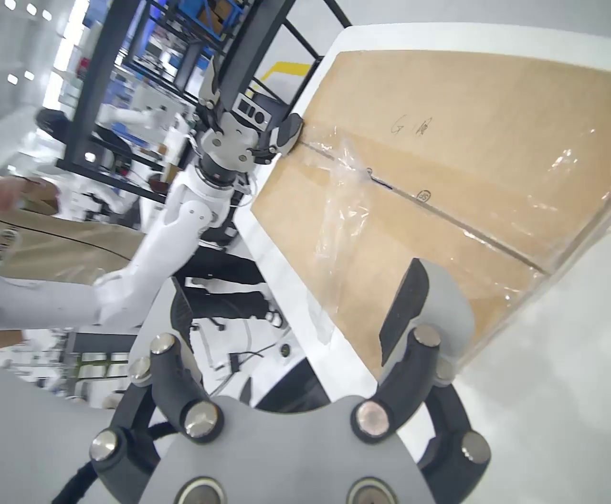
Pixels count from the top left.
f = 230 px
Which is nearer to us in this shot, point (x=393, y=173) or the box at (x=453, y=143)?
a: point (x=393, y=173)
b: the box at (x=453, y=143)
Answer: b
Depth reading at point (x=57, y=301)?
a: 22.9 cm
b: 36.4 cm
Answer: b
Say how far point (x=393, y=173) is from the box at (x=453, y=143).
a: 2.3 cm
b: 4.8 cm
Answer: b
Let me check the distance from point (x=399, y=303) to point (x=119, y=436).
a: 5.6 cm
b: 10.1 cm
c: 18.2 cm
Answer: b
